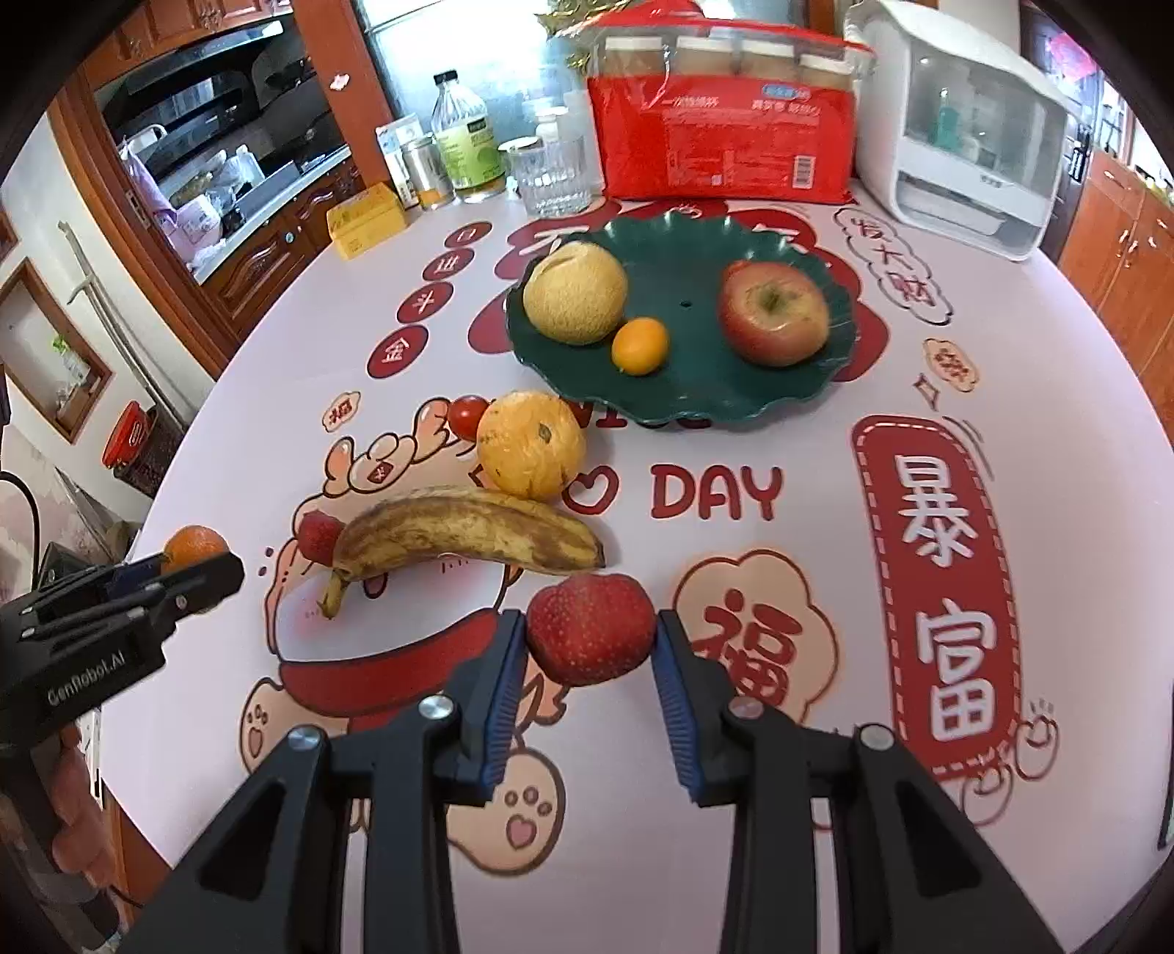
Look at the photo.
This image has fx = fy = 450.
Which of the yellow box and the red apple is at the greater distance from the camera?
yellow box
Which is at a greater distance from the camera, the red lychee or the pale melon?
pale melon
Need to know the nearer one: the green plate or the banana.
banana
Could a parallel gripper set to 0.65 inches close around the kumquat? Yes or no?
no
